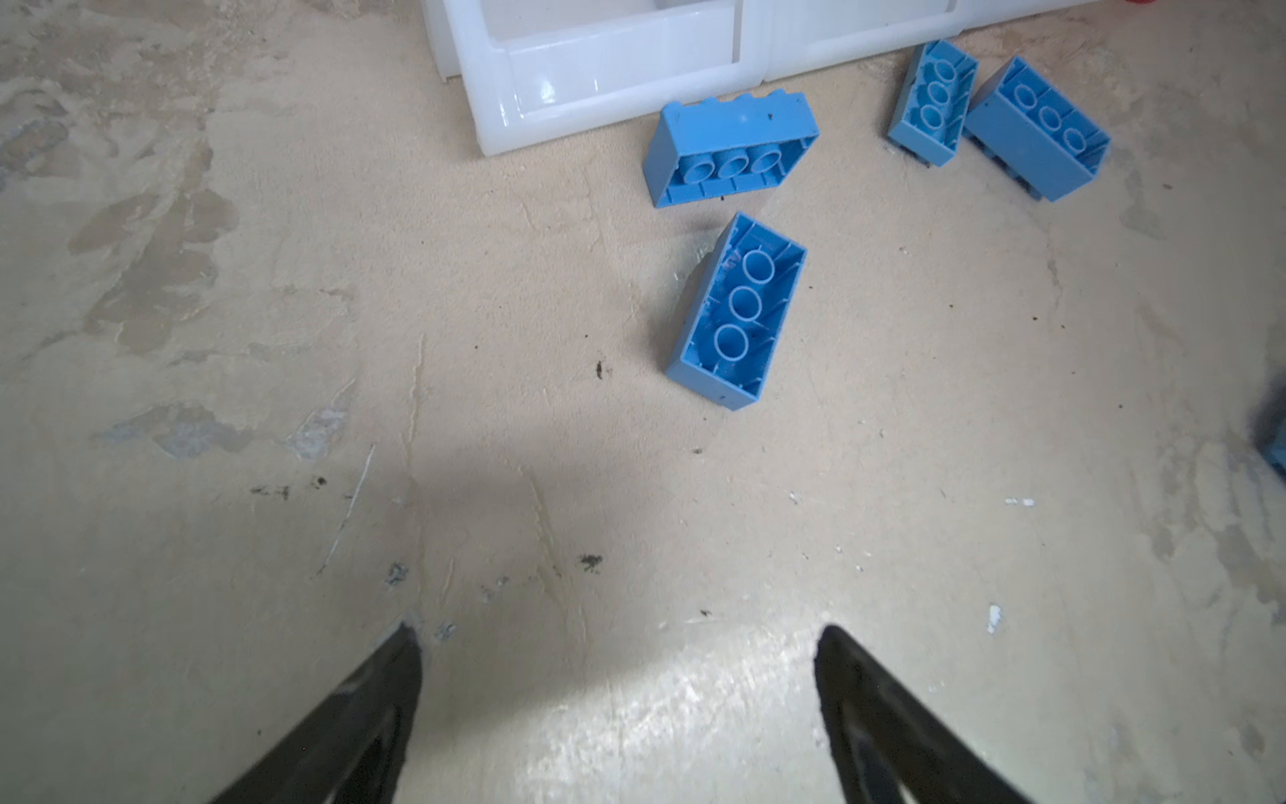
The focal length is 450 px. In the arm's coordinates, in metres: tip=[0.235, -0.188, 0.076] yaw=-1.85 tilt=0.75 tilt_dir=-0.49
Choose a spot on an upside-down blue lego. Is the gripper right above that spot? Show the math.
Upside-down blue lego: pixel (737, 313)
Where the gripper would land: (578, 598)
Gap right in the image ≈ 0.059 m
Gap up in the image ≈ 0.096 m
Image right, in the arm's axes = (cos(yaw), sin(yaw)) = (cos(-1.85), sin(-1.85)) = (-0.276, -0.961)
Image up, in the arm's axes = (-sin(yaw), cos(yaw)) = (0.961, -0.276)
Move = gap right × image right + gap up × image up = 0.059 × (-0.276, -0.961) + 0.096 × (0.961, -0.276) = (0.076, -0.083) m
Target = tip + move = (0.235, -0.188) + (0.076, -0.083) = (0.311, -0.271) m
Distance to move = √(0.076² + (-0.083)²) = 0.113 m
Lined up (within 0.02 m)? 0.113 ≥ 0.02, so no
